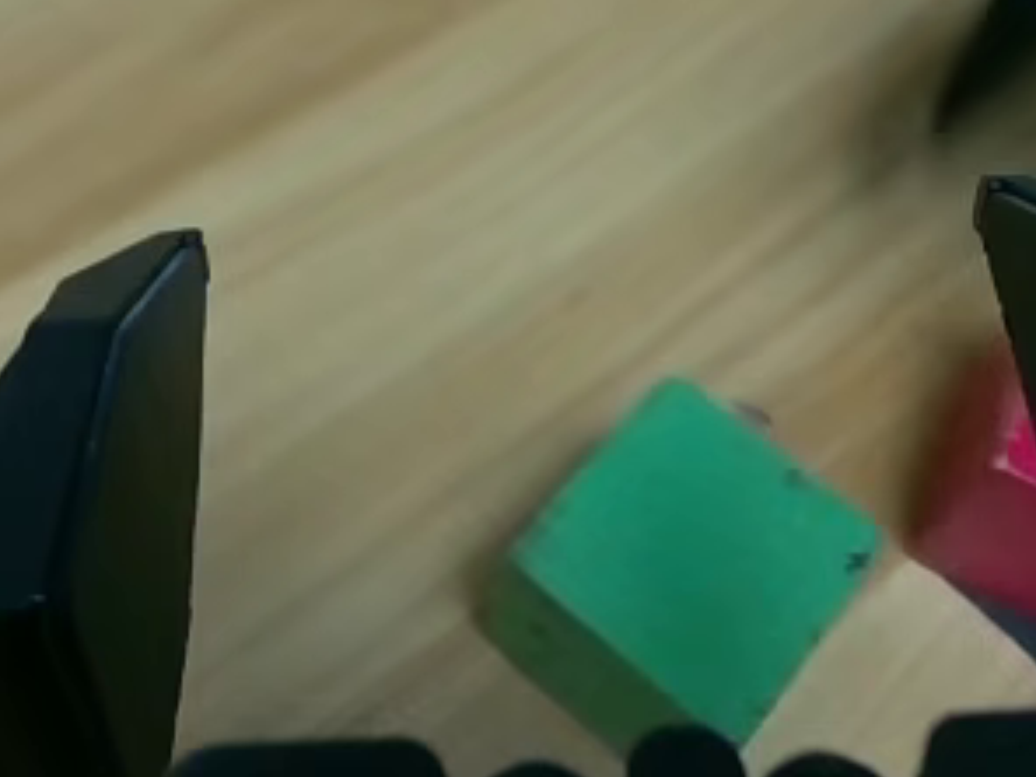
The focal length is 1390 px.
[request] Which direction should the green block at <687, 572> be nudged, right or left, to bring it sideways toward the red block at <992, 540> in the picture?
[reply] Right
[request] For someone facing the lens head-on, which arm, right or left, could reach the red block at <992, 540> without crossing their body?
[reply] Left
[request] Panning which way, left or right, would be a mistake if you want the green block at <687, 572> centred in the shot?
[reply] Left
